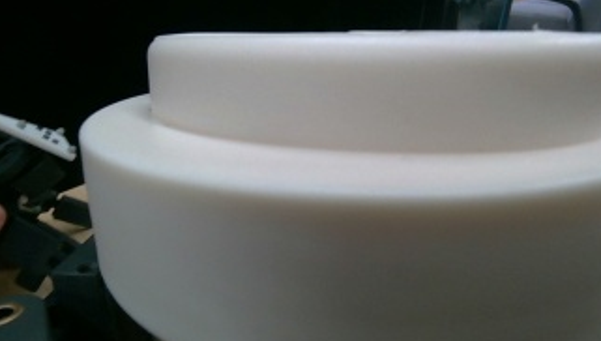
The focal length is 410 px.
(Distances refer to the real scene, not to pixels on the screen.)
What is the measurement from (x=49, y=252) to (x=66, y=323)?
0.812 feet

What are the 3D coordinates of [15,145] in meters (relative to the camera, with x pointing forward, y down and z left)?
(0.293, -0.018, 0.205)

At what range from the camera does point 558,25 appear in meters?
2.65

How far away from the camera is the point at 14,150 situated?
292 millimetres

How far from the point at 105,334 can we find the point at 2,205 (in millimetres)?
274

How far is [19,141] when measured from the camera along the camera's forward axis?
29.0 cm

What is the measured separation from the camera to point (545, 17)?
2.67 m

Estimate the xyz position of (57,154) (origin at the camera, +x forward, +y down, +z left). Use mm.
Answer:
(301, -12, 180)

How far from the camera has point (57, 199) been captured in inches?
14.47

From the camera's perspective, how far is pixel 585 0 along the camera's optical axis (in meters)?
2.55

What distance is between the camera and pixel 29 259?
28.6 centimetres

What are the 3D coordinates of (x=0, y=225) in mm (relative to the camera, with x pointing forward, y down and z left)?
(278, 38, 207)

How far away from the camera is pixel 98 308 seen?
0.08m

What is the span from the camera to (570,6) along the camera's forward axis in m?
2.60

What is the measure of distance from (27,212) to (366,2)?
55.55 inches

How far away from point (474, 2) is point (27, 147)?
68.47 inches
